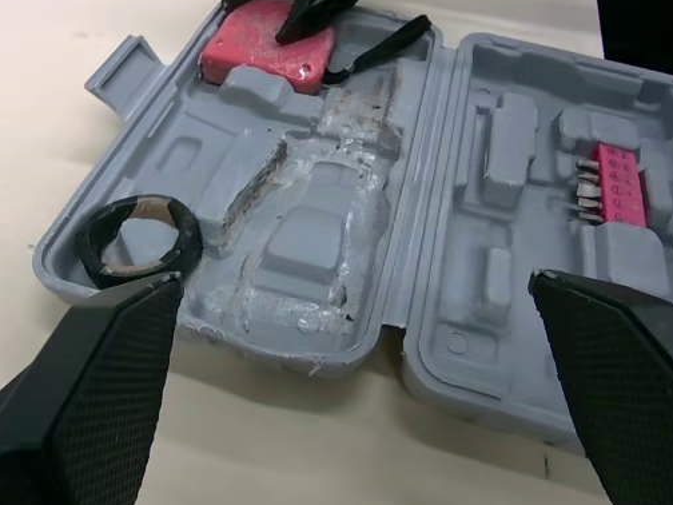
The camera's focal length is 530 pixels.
Operator: Of point <279, 444> and point <650, 84>, which lies nearer to the camera?
Robot: point <279, 444>
Operator: Of point <642, 259> and point <462, 96>, which lies nearer to the camera?
Robot: point <642, 259>
Operator: Of point <218, 170> and point <492, 434>, which lies nearer to the camera?
Robot: point <492, 434>
Operator: Of point <402, 368> and the open grey tool case at <319, 230>, which lies nearer to the camera?
Robot: point <402, 368>
